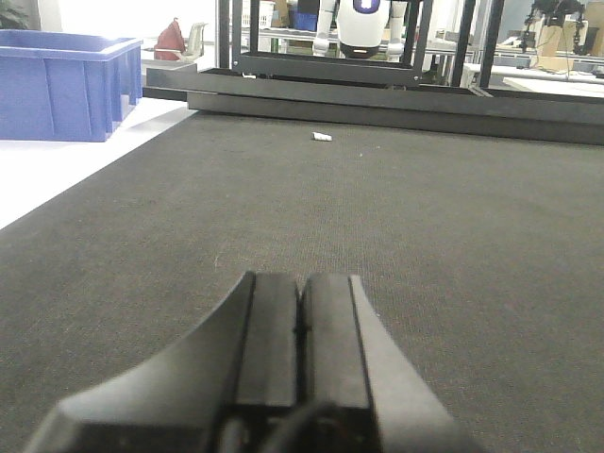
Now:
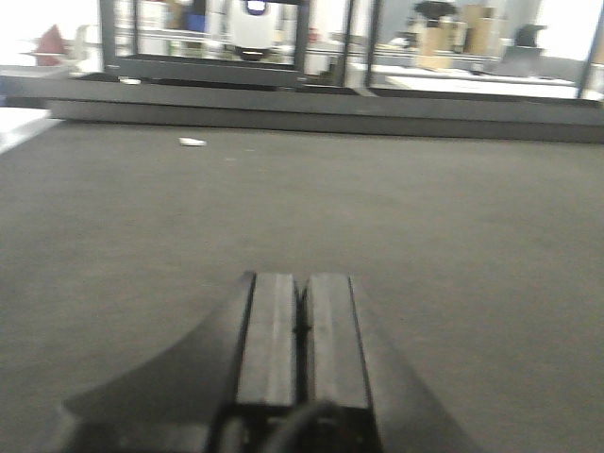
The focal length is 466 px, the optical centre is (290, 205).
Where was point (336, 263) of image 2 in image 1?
[497, 268]
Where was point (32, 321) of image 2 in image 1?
[220, 292]
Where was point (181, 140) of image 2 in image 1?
[311, 134]
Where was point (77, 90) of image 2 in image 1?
[211, 83]
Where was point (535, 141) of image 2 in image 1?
out of view
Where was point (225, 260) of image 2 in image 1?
[380, 254]
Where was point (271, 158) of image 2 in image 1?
[401, 156]
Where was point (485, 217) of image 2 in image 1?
out of view
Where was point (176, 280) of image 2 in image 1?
[338, 269]
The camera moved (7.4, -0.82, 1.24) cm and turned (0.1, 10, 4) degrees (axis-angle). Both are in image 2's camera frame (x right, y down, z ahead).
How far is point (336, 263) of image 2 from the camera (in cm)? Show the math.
Match in image 1: (497, 268)
Lens distortion: small
With the camera's turn undone = (497, 268) rotated by (-0.1, -10, -4) degrees = (409, 254)
Shift in x = 409 - 336 = 73 px
Pixels from centre = 409 - 290 = 119 px
Depth = (focal length * move right - pixels from centre * move ahead) / shift = (466 * 7.4 - 119 * 1.24) / 73 = (3448.4 - 147.56) / 73 = 3300.84 / 73 = 45.2 cm
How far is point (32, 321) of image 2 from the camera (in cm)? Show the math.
Match in image 1: (220, 292)
Lens distortion: small
With the camera's turn undone = (220, 292) rotated by (-0.1, -10, -4) degrees = (140, 304)
Shift in x = 140 - 32 = 108 px
Pixels from centre = 140 - 290 = -150 px
Depth = (focal length * move right - pixels from centre * move ahead) / shift = (466 * 7.4 - (-150) * 1.24) / 108 = (3448.4 - (-186)) / 108 = 3634.4 / 108 = 33.7 cm
